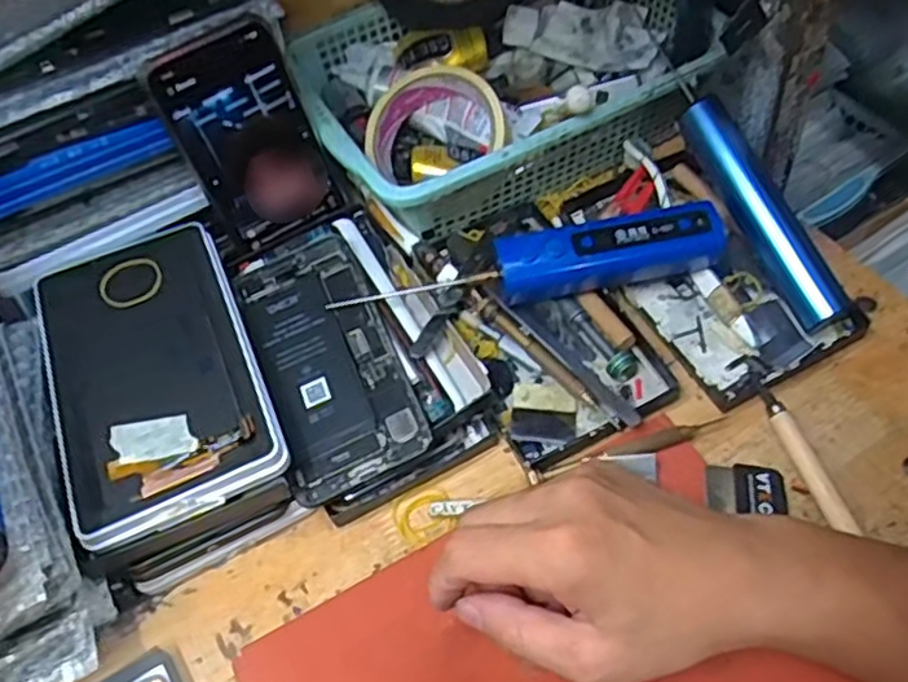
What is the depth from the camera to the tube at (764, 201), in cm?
47.0
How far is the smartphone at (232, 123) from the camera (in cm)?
46.1
